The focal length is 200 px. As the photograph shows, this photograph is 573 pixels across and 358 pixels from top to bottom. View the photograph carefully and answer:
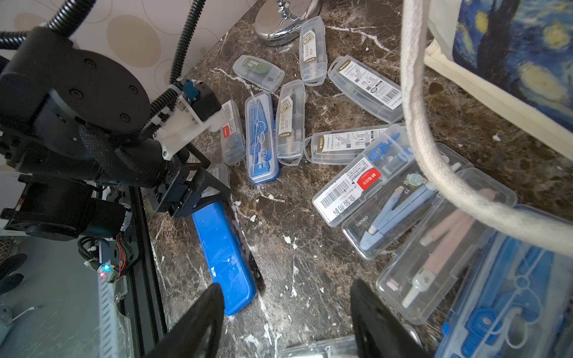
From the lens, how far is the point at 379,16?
32.8 centimetres

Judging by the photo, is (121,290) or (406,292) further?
(121,290)

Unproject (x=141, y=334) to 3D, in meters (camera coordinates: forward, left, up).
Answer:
(0.304, 0.220, -0.223)

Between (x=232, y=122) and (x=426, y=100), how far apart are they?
0.293m

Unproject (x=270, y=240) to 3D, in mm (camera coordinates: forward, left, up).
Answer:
(271, 20, -79)

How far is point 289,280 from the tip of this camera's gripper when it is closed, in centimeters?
16.2

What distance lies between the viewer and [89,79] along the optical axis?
13.9cm

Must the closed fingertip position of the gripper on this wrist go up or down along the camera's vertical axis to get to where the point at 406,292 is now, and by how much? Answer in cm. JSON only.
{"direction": "down", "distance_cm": 4.8}

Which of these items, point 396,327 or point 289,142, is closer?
point 396,327

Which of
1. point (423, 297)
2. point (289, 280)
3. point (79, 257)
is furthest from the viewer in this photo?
point (79, 257)

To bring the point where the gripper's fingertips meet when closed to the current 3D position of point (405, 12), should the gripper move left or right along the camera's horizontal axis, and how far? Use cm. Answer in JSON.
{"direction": "right", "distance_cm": 6.5}

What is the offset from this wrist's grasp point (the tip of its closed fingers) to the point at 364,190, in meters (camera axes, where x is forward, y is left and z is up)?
(0.124, -0.086, 0.038)

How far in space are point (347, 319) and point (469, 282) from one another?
113 mm

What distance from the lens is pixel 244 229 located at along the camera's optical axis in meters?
0.293

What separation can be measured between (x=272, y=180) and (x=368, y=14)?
30.9 centimetres

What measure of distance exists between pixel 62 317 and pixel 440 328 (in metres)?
0.617

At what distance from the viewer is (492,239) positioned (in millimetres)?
173

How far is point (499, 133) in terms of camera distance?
210 mm

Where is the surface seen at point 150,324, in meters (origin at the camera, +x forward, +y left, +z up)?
(0.300, 0.203, -0.206)

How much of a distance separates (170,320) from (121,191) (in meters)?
0.286

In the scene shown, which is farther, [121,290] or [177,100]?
[121,290]

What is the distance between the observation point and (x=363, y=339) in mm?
81

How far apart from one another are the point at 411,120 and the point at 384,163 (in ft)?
0.313

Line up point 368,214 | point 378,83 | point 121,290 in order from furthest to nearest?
point 121,290 → point 378,83 → point 368,214

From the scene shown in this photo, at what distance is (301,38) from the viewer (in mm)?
365

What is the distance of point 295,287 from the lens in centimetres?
23.8

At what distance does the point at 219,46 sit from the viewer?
50.5cm
